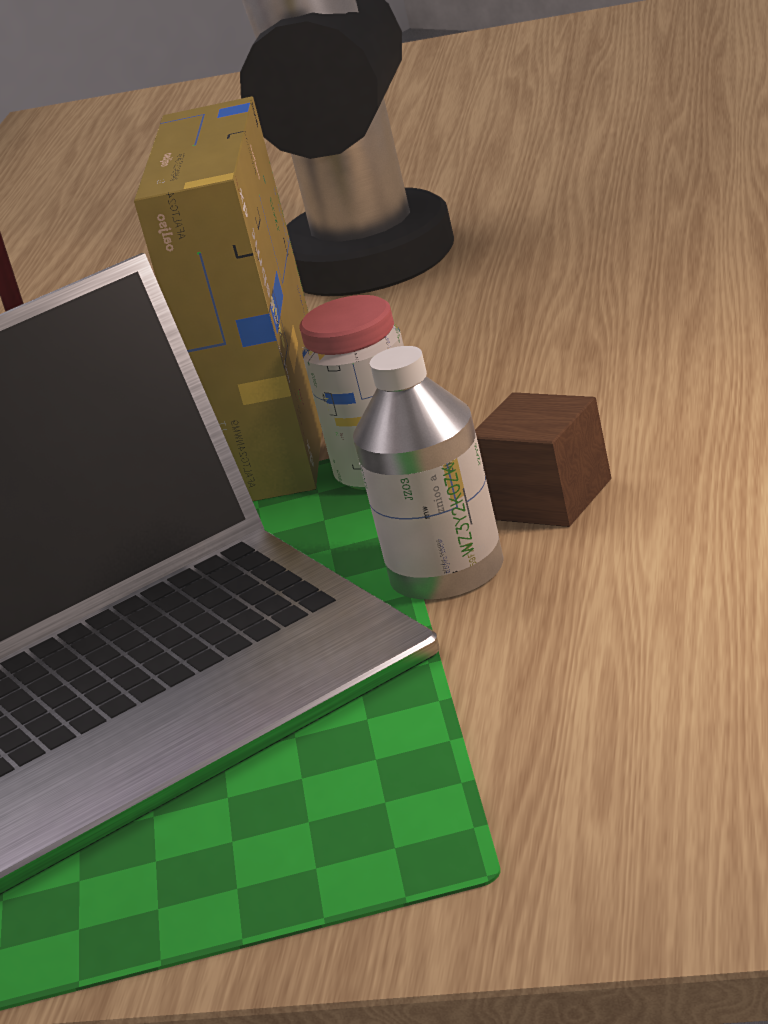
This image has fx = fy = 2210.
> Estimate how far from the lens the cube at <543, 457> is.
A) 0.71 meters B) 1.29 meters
B)
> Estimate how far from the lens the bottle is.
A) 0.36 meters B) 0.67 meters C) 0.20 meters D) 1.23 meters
D)
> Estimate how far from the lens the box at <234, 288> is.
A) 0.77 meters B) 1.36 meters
B)
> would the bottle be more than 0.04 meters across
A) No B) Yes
B)
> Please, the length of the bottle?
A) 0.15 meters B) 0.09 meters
A)
